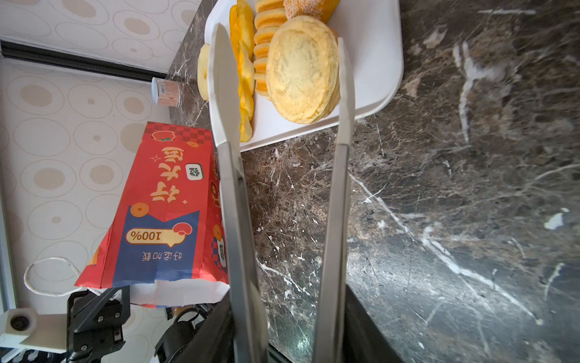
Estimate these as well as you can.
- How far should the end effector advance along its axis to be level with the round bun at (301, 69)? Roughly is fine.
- 16 cm.
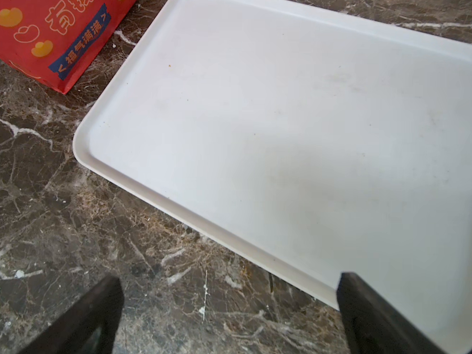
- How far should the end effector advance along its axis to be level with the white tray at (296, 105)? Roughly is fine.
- 18 cm.
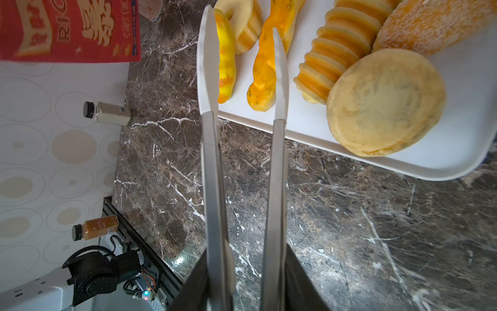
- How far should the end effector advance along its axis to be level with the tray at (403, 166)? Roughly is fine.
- 10 cm.
